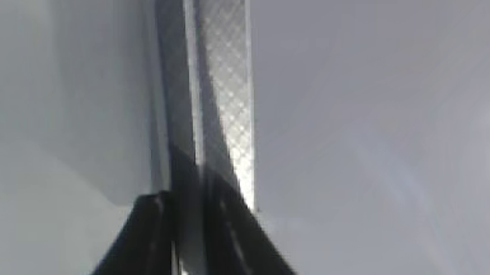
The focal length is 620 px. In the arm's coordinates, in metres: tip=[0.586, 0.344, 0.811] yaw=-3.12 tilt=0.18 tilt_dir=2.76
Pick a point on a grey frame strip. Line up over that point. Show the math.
Grey frame strip: pixel (212, 23)
Spot straight below the gripper: (187, 228)
Gap right in the image: about 0.003 m
Gap up in the image: about 0.044 m
Image right, in the arm's axes = (cos(yaw), sin(yaw)) = (cos(-3.12), sin(-3.12)) = (-1.000, -0.022)
Image up, in the arm's axes = (-sin(yaw), cos(yaw)) = (0.022, -1.000)
Move = gap right * image right + gap up * image up = 0.003 * (-1.000, -0.022) + 0.044 * (0.022, -1.000) = (-0.002, -0.044) m
Target = tip + move = (0.586, 0.344) + (-0.002, -0.044) = (0.584, 0.300) m
Distance to move = sqrt((-0.002)^2 + (-0.044)^2) = 0.044 m
Lined up before the move (within 0.02 m)? 0.044 >= 0.02, so no
